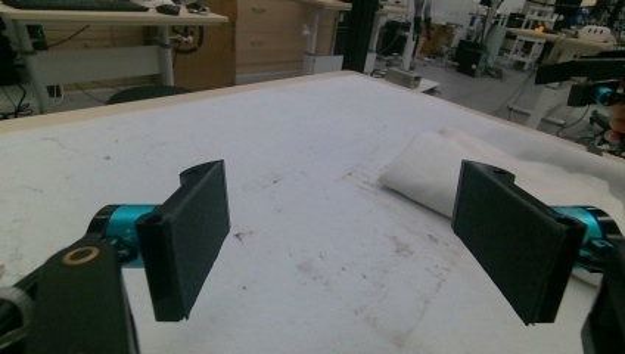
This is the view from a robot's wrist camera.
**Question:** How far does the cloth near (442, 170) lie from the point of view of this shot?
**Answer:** 28.5 cm

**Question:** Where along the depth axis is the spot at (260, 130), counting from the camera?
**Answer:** 37.6 cm

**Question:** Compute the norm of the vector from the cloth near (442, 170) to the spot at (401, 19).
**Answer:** 382.2 cm

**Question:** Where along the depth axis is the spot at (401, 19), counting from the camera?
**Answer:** 356.5 cm

